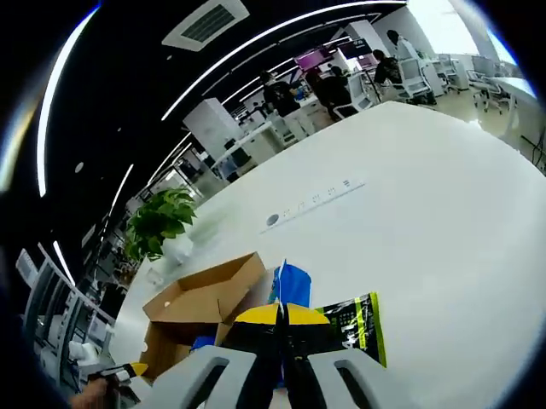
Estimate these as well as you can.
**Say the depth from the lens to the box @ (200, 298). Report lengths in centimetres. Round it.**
33 cm.

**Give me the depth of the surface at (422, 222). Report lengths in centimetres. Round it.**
22 cm.

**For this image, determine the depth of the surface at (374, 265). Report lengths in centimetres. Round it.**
23 cm.

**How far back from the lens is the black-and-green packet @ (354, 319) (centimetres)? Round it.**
19 cm.

